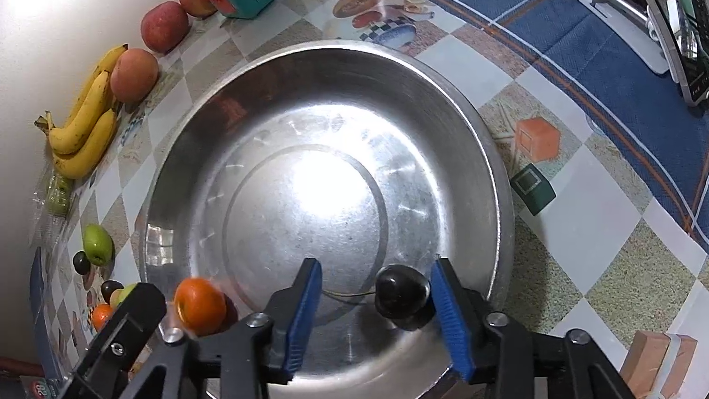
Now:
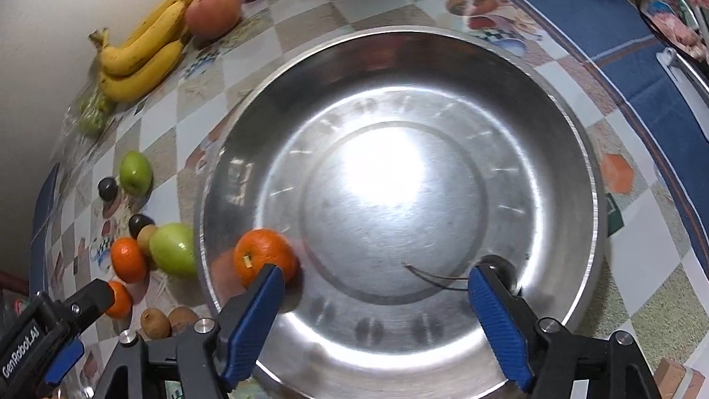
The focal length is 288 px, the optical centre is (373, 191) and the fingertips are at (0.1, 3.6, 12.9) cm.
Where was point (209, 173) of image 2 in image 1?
[144, 237]
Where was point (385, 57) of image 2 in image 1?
[269, 86]
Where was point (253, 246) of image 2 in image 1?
[185, 297]
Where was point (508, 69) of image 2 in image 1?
[381, 64]
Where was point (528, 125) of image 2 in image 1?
[415, 115]
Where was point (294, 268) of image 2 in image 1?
[226, 309]
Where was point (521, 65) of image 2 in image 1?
[394, 56]
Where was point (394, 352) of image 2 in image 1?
[322, 371]
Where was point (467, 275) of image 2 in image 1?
[374, 288]
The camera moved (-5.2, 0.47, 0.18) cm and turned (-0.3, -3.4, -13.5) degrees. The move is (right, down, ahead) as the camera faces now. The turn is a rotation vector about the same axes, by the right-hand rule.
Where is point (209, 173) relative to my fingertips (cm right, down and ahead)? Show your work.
Match in image 1: (144, 237)
Lens distortion: too large to triangulate
Depth ≈ 16.6 cm
Right of the camera ≈ -10.8 cm
Down from the camera ≈ -1.2 cm
Offset = (right, down, depth) - fingertips = (-10.8, -1.2, 16.6) - (0.1, 3.6, 12.9) = (-10.9, -4.8, 3.7) cm
Would the fingertips close on that exact spot? no
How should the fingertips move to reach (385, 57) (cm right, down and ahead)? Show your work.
Match in image 1: (269, 86)
Lens distortion: too large to triangulate
Depth ≈ 18.6 cm
Right of the camera ≈ 0.8 cm
Down from the camera ≈ -9.4 cm
Offset = (right, down, depth) - fingertips = (0.8, -9.4, 18.6) - (0.1, 3.6, 12.9) = (0.7, -13.0, 5.7) cm
Would the fingertips close on that exact spot? no
